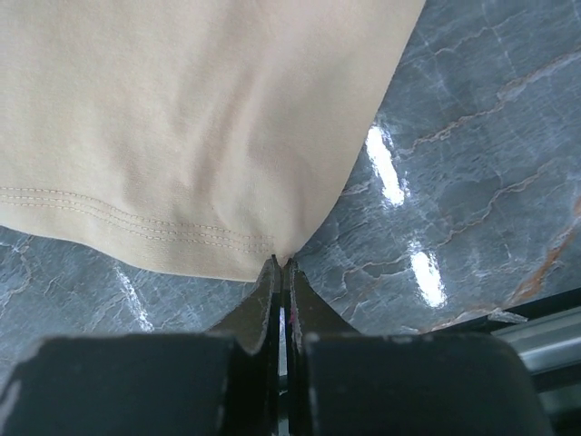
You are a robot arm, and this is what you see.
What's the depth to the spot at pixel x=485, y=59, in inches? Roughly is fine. Approx. 5 in
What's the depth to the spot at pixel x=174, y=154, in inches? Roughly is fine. Approx. 6 in
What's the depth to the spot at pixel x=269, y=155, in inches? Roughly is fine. Approx. 6 in
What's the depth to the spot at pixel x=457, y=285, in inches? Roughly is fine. Approx. 6 in
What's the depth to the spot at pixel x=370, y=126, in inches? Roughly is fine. Approx. 5 in
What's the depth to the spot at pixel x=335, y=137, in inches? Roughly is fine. Approx. 6 in
